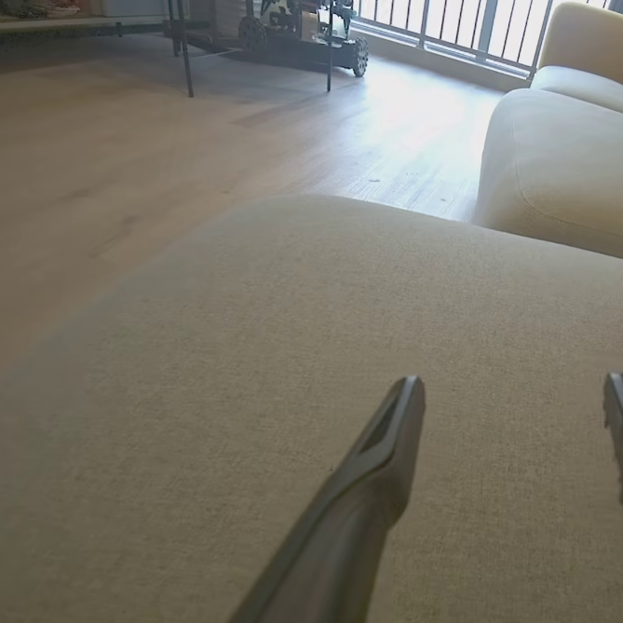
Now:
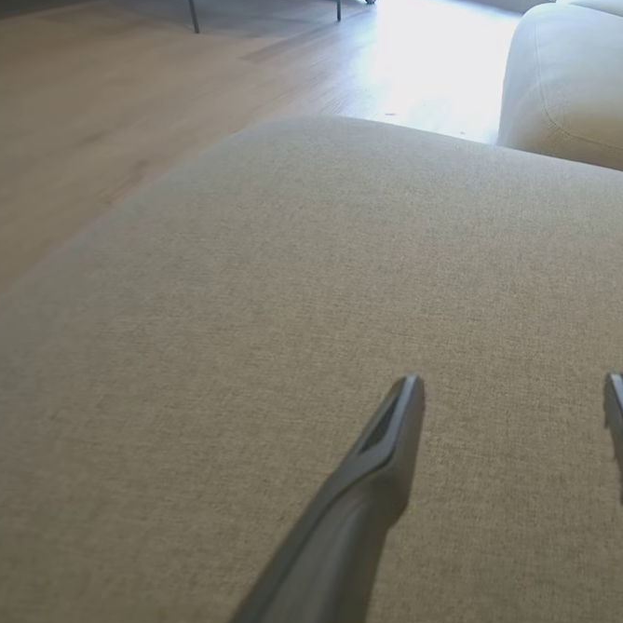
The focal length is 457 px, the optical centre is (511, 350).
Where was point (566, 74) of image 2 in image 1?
[539, 157]
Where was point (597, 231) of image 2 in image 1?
[562, 310]
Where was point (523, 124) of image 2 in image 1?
[500, 201]
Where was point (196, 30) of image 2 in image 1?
[191, 94]
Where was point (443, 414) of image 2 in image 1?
[426, 476]
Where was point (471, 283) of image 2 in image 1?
[452, 357]
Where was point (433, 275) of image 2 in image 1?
[418, 349]
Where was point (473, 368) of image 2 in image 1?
[452, 434]
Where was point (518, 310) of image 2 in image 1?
[492, 382]
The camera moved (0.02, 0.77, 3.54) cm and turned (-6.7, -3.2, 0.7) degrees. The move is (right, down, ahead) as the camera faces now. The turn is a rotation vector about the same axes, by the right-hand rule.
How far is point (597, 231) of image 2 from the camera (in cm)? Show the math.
Match in image 1: (562, 310)
Lens distortion: small
With the camera's turn undone = (562, 310) rotated by (6.7, 3.2, -0.7) degrees = (588, 254)
Disparity in y = 254 − 231 = 23 px
Pixels from centre = 254 − 350 = -96 px
Depth = (focal length × move down − pixels from centre × move ahead) / disparity = (457 × 0.77 − (-96) × 3.54) / 23 = (351.89 − (-339.84)) / 23 = 691.73 / 23 = 30.1 cm
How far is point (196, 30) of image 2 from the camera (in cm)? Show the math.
Match in image 1: (191, 94)
Lens distortion: too large to triangulate
Depth by eye ≈ 158.4 cm
